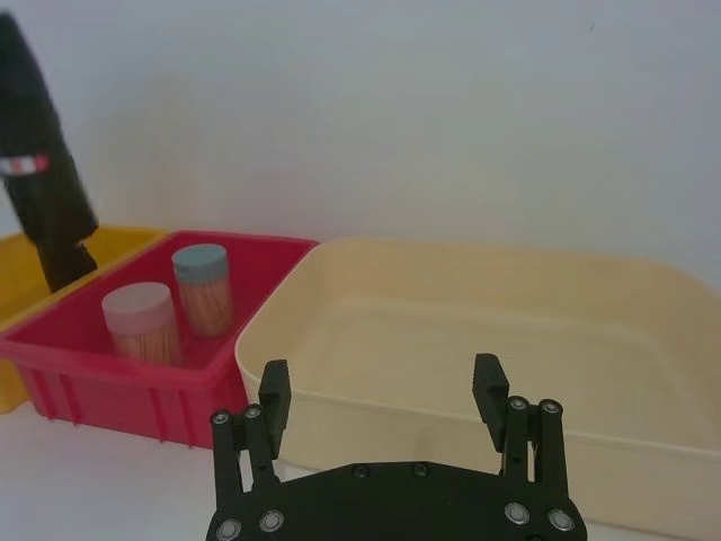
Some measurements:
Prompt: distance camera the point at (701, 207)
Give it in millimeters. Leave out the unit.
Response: 395

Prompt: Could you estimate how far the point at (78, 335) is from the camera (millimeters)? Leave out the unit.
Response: 370

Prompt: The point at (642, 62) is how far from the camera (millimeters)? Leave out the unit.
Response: 367

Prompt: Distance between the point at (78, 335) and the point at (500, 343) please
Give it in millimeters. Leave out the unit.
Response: 370

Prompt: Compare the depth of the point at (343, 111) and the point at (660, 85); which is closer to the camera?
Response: point at (660, 85)

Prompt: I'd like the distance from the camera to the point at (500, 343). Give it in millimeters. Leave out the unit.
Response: 410

